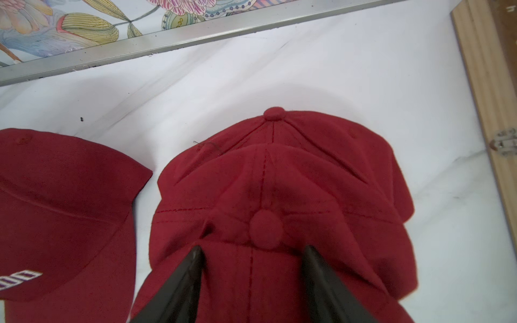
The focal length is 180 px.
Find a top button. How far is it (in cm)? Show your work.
Location: (275, 113)
Edge pixels: (263, 113), (286, 113)
Size in the image = 286 − 263 = 23 px
Actual size ≈ 1.7 cm
Depth = focal length × actual size / size in the image = 180 × 1.7 / 23 = 13.3 cm
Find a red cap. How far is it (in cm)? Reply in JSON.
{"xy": [70, 184], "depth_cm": 13.9}
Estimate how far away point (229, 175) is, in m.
0.100
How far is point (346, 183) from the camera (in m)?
0.094
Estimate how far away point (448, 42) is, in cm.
16.5
